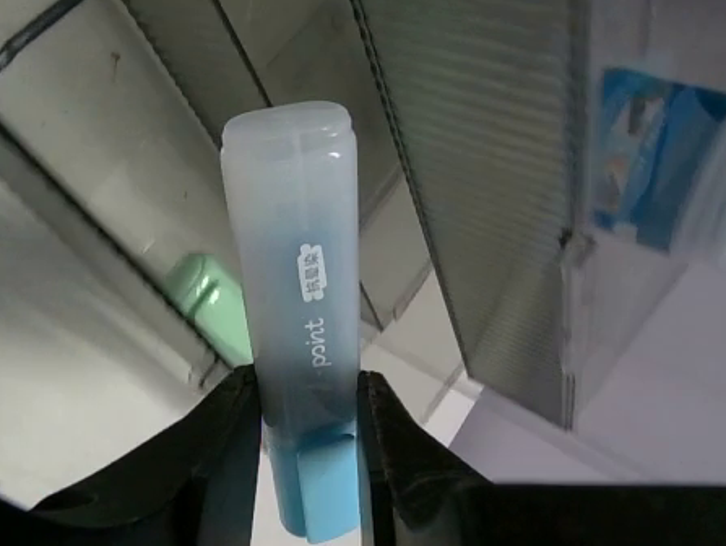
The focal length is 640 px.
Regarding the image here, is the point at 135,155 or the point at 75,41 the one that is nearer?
the point at 75,41

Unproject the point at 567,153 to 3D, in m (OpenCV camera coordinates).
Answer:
(0.043, -0.025, 0.139)

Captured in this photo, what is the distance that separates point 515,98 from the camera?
0.14 m

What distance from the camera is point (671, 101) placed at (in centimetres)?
24.5

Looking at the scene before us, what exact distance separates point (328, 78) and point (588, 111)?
0.619 ft

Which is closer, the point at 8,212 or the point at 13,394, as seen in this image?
the point at 8,212

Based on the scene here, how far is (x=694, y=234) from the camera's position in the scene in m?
0.25

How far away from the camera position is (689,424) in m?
0.69

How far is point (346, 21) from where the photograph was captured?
294 millimetres

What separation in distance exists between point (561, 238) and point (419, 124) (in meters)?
0.05

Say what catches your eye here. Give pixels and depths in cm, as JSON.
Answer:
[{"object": "pale-green marker", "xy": [213, 303], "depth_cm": 19.0}, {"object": "open grey drawer", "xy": [36, 54], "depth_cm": 19.5}]

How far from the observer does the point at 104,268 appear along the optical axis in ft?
0.81

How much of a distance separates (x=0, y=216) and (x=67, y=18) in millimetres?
67

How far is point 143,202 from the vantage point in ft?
0.82

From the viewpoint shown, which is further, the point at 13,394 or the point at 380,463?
the point at 13,394

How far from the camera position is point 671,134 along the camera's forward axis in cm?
24.2

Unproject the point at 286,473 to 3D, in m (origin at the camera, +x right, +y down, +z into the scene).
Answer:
(-0.018, 0.048, 0.149)
